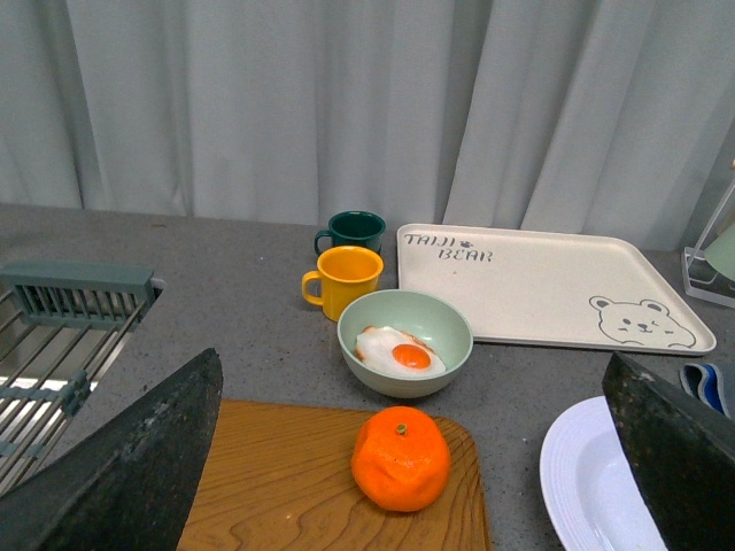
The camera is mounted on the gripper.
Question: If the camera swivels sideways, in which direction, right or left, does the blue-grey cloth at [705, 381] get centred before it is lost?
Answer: right

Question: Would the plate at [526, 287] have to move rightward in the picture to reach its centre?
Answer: no

